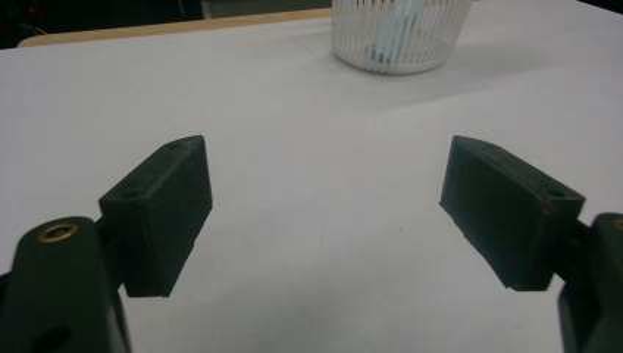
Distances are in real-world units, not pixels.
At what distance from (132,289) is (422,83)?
284 mm

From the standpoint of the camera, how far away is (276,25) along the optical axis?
38.7 cm

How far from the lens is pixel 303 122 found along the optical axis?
234mm

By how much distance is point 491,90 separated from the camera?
0.29 m

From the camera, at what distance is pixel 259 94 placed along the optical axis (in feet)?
0.85

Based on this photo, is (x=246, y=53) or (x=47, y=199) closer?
(x=47, y=199)

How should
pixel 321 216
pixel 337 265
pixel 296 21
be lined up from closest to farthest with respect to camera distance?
pixel 337 265
pixel 321 216
pixel 296 21

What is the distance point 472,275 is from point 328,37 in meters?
0.30

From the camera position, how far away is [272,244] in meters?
0.15

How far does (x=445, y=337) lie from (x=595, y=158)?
192 millimetres

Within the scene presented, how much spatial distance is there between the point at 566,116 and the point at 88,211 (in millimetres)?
349

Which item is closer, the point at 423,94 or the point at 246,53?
the point at 423,94

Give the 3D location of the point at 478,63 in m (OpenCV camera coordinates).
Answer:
(0.177, -0.118, 0.333)

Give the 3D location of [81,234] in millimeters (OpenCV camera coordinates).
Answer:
(-47, 12, 65)

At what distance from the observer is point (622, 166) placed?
0.22 metres

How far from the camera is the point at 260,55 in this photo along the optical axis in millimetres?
317

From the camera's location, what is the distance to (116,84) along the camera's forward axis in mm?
256

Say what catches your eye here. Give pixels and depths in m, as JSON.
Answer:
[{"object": "hairbrush", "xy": [403, 18], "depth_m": 0.263}]
